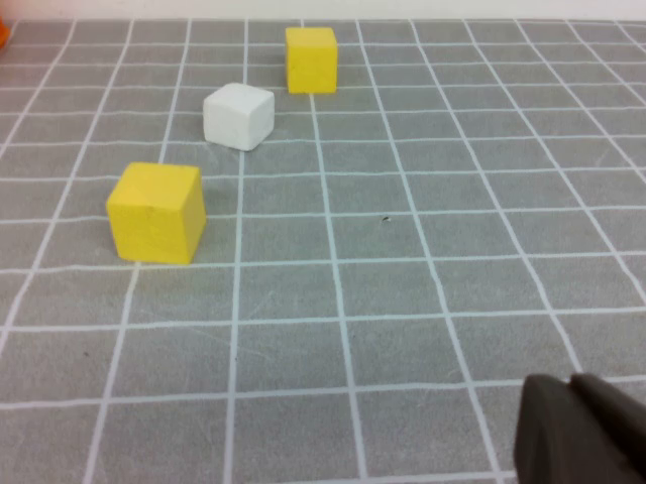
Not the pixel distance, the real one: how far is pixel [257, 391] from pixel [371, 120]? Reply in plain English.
Going straight from pixel [257, 391] to pixel [371, 120] covers 20.8 centimetres.
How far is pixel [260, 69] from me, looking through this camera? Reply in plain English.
The range from the camera to pixel [260, 69] is 42.1 centimetres.
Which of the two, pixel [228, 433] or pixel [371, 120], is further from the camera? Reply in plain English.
Between pixel [228, 433] and pixel [371, 120], the greater distance from the camera belongs to pixel [371, 120].
